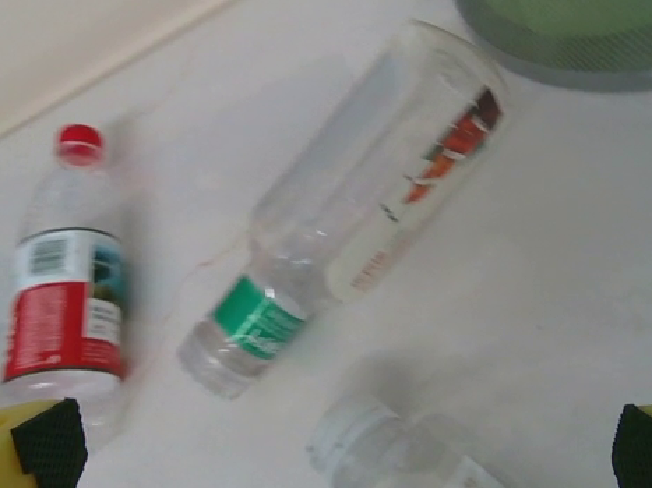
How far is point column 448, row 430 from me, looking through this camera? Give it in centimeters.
24.2 centimeters

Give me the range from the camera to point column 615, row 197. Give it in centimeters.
24.8 centimeters

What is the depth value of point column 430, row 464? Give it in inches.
9.4 inches

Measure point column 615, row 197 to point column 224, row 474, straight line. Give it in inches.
9.3 inches

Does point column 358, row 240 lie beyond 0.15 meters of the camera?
yes

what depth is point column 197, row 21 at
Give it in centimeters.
46.7 centimeters

